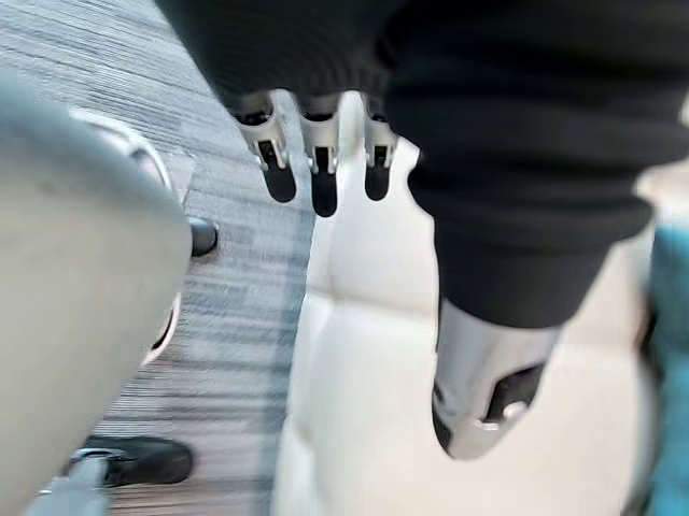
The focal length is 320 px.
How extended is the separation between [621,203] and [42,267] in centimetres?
15.5

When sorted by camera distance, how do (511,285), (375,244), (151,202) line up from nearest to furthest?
1. (511,285)
2. (151,202)
3. (375,244)

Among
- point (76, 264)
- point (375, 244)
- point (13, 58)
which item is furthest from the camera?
point (13, 58)

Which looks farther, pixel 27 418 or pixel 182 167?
pixel 182 167

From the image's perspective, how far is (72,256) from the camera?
0.115 metres

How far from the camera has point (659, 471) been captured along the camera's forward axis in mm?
318

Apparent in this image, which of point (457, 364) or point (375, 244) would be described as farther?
point (375, 244)

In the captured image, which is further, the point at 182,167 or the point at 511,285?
the point at 182,167

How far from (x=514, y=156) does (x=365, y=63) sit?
0.034 meters

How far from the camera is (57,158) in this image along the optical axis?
0.110m

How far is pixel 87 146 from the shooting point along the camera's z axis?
12.6 centimetres

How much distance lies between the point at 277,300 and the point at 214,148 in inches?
11.32

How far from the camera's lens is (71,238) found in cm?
11.3

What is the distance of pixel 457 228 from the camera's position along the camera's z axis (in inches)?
2.45

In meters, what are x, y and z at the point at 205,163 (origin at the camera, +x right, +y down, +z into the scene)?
(-0.258, -0.177, 0.567)

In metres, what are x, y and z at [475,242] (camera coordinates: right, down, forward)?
(0.023, -0.005, 0.061)

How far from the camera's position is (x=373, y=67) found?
0.064m

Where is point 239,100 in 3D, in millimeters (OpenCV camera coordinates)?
(-38, -55, 109)

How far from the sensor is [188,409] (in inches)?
21.33

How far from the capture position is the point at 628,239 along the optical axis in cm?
6.1

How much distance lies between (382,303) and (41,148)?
0.253m

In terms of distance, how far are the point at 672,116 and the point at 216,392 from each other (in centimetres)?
62.8
